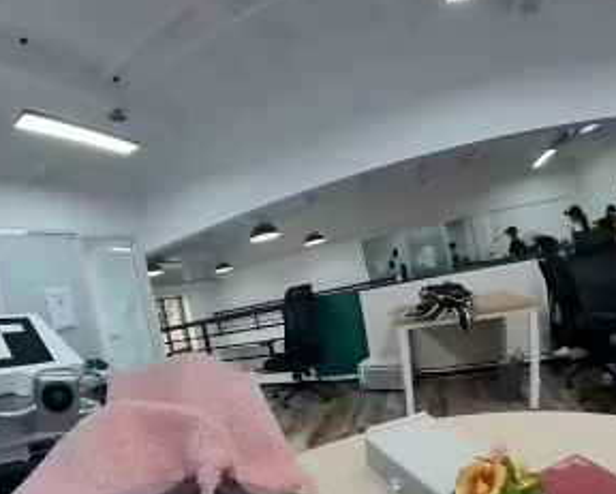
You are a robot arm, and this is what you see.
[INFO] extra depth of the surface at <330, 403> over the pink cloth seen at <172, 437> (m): 2.77
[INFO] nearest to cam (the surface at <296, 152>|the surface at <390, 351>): surface at <390, 351>
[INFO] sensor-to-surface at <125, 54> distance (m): 2.83
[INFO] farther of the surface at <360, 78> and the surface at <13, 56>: surface at <360, 78>
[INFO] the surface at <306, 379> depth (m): 3.39
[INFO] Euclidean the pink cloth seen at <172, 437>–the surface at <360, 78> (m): 3.98
